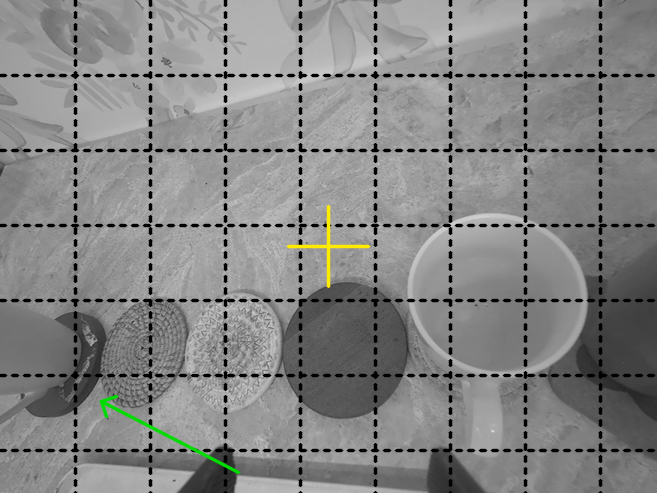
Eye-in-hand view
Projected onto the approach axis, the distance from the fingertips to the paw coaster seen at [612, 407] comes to 9.1 cm.
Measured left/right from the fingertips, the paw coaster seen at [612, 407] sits 19.2 cm to the right.
